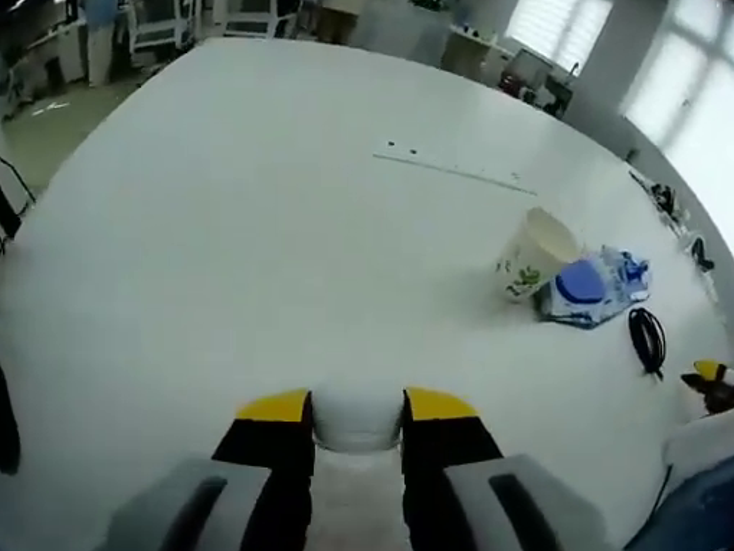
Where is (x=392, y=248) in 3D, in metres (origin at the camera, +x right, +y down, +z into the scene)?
(0.025, -0.027, 0.294)

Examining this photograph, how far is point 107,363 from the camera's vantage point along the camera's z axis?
0.160 metres

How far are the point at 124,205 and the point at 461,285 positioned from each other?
362 millimetres

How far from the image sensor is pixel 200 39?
2.077m

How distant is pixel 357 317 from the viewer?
24.4 centimetres

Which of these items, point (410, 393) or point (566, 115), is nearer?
point (410, 393)

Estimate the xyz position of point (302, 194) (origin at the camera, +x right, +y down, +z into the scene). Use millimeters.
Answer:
(-67, -84, 306)

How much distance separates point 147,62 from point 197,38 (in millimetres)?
591

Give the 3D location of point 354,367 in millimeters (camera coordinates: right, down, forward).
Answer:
(-9, 69, 219)

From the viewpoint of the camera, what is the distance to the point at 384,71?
0.626 metres

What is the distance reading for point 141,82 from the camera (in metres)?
1.740

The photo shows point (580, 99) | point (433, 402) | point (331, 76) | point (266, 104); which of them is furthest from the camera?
point (580, 99)

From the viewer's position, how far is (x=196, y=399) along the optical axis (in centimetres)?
17.3

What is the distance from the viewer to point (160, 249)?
22.7cm

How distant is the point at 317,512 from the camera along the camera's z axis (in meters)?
0.151

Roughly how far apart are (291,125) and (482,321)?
0.349m

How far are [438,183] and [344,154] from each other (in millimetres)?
127

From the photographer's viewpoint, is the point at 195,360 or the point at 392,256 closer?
the point at 195,360

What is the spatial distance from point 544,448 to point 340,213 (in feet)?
1.003

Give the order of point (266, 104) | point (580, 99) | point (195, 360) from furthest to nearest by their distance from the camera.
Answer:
point (580, 99) → point (266, 104) → point (195, 360)

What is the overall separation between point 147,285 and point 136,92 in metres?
0.464

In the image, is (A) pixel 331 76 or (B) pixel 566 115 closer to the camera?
(A) pixel 331 76

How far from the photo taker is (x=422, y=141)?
1.434 feet
